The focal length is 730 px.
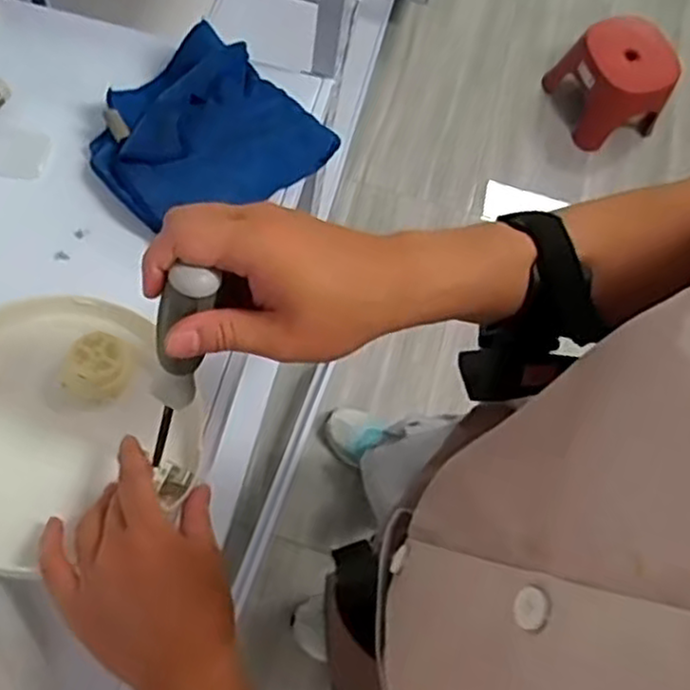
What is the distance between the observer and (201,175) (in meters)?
0.61

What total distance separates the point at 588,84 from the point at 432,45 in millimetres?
473

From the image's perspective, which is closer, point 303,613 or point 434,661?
point 434,661

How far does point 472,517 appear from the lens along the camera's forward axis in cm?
36.9

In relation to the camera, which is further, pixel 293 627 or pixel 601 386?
pixel 293 627

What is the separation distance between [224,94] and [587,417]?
44.8 centimetres

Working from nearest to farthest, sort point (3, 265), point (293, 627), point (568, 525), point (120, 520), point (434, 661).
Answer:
1. point (568, 525)
2. point (434, 661)
3. point (120, 520)
4. point (3, 265)
5. point (293, 627)

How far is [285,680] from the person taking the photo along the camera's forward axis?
4.538ft

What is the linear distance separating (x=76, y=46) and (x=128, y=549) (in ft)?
1.64

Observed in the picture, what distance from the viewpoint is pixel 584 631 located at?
10.69 inches

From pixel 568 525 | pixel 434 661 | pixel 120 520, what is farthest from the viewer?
pixel 120 520

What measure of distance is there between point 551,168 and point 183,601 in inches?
67.97

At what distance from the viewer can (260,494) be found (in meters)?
1.58

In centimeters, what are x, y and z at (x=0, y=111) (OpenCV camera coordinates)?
(-31.7, -21.4, 62.9)

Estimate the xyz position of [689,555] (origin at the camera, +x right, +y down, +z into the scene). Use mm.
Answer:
(104, 63, 246)

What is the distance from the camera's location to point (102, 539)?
437 mm

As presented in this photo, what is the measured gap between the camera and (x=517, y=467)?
1.189 ft

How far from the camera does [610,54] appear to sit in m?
1.79

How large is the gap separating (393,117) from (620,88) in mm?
553

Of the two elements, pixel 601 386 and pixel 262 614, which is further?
pixel 262 614

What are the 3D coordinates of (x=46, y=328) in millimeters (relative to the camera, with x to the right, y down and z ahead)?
(-239, -13, 570)

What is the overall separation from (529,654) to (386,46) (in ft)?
6.39

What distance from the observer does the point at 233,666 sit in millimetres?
433
